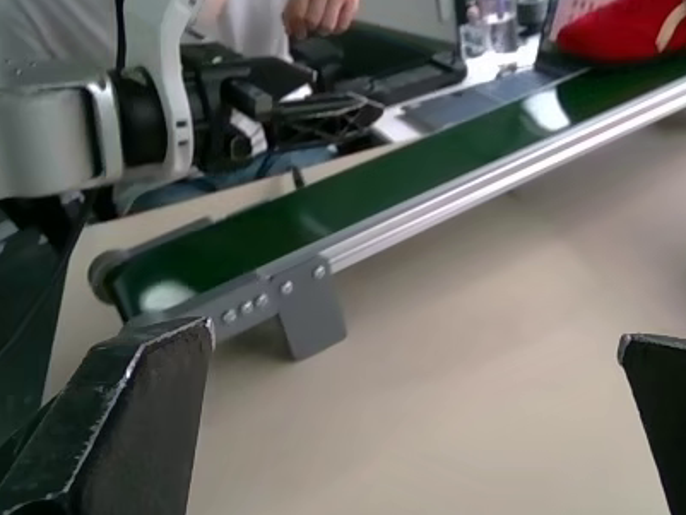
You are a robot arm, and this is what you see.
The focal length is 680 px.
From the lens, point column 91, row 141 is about 35 cm away.
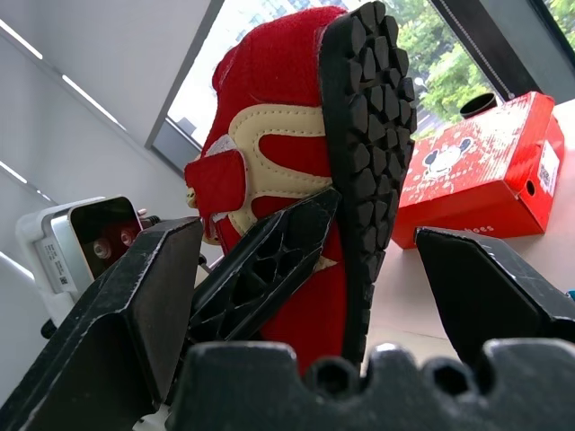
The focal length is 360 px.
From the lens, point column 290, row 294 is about 11 cm away.
